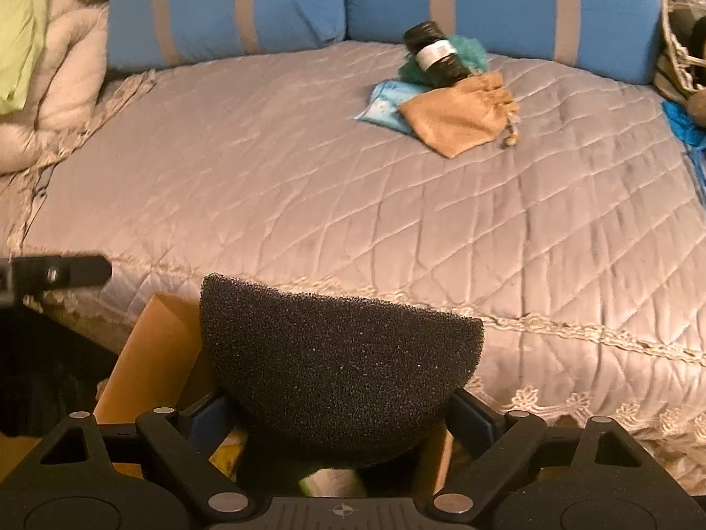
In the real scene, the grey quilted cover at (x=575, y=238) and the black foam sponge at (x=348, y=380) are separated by 0.264 m, point to point.
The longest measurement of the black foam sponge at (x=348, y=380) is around 0.085 m.
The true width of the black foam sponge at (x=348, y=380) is 0.060 m.
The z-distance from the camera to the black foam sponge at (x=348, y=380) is 0.127 m.
